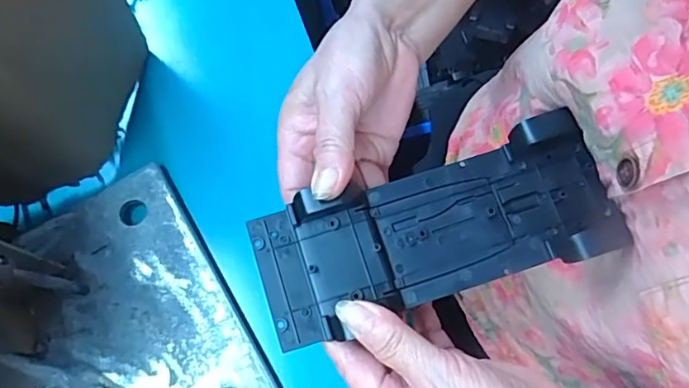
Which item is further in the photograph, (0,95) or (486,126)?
(486,126)

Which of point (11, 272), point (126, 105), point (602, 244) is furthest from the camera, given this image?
point (126, 105)

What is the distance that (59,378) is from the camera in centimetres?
30.6

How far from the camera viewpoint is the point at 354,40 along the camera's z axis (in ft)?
0.971

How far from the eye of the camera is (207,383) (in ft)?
1.089

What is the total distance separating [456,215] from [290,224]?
91 mm

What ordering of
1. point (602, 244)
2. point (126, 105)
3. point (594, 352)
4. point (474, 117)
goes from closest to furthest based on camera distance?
point (602, 244), point (594, 352), point (126, 105), point (474, 117)

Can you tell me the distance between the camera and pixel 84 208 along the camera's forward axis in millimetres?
370

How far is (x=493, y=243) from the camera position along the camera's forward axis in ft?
0.973

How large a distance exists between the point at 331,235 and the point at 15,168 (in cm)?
21.1

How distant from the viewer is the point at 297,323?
279 millimetres

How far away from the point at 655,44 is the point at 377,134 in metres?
0.152

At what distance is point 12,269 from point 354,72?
0.180m

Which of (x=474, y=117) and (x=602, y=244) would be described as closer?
(x=602, y=244)

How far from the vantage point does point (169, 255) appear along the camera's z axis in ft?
1.178

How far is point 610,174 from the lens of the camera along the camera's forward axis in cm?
27.4

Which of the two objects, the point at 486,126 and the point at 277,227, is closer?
the point at 277,227

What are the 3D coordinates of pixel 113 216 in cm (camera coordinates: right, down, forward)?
(-15.5, 1.5, 36.7)

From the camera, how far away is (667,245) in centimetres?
25.5

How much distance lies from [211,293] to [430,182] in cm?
15.7

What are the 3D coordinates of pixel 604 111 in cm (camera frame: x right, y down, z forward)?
(12.6, -4.0, 26.6)

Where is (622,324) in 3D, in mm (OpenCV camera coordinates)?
(149, 70, 292)

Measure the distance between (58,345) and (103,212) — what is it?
8.8cm
